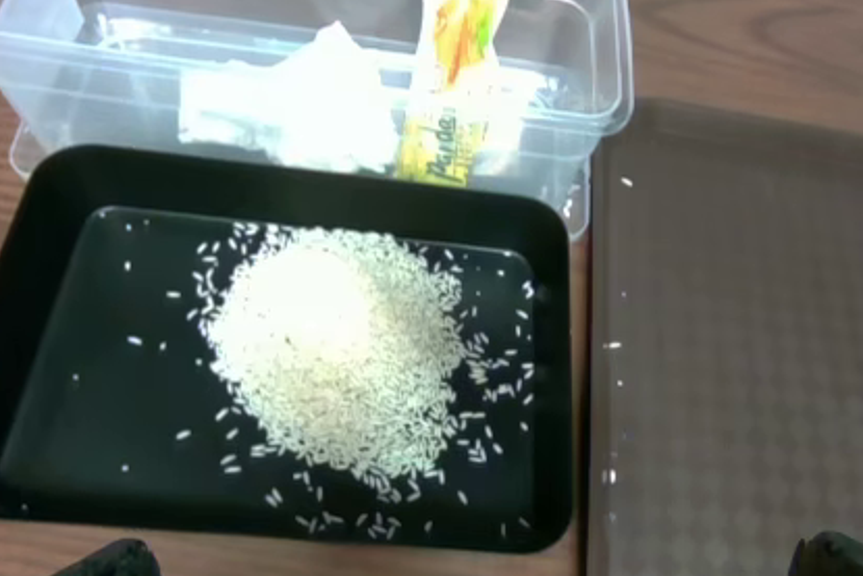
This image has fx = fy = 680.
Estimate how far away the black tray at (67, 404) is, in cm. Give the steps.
Actual span ≈ 18.4 cm
Opposite edges: (240, 531), (264, 166)
Span in pixels = √((264 - 240)² + (531 - 166)²) = 366 px
Depth = focal length × actual span / span in pixels = 680 × 18.4 / 366 = 34.2 cm
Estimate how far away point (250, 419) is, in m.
0.332
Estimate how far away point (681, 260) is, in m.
0.411
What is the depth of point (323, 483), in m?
0.325
